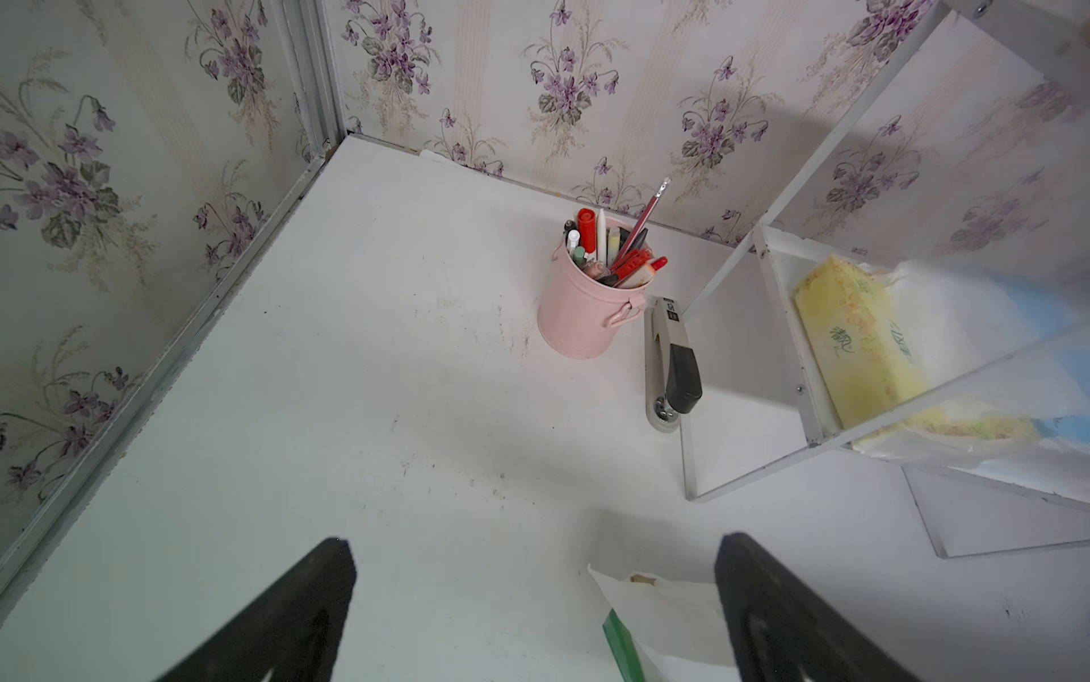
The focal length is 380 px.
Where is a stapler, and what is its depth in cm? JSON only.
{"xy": [675, 391], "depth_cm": 37.2}
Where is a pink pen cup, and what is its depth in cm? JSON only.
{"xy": [585, 311], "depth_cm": 36.8}
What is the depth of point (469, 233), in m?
0.496
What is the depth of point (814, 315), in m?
0.275
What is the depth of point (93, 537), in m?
0.265
